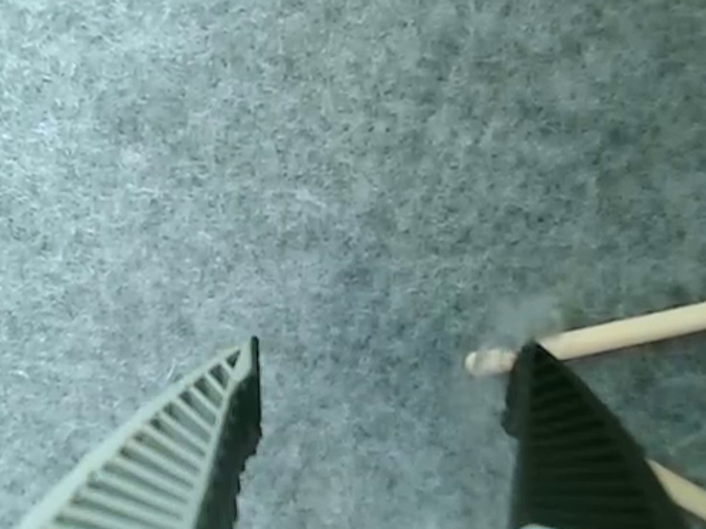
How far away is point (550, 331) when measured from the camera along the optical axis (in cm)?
15.1

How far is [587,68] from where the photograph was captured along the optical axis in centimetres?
14.7

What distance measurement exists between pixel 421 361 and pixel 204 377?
5.7cm

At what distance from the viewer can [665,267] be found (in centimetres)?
15.0

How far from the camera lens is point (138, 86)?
0.150 metres

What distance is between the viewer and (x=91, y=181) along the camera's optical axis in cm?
15.2

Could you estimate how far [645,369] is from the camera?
0.151 metres

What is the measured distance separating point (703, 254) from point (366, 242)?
0.074 meters

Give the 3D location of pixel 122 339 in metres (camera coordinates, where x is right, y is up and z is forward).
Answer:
(-0.056, -0.018, 0.155)

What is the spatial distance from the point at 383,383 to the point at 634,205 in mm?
69

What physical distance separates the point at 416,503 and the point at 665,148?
98 millimetres

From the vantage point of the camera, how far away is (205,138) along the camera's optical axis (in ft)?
0.494

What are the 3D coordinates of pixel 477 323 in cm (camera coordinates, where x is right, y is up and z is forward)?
(2.9, -1.4, 15.2)

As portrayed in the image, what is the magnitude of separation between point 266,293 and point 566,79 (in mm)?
83

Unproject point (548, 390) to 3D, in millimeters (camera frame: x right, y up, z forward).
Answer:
(33, -22, 114)

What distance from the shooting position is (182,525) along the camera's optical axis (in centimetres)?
8.2

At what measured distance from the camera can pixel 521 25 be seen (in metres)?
0.146
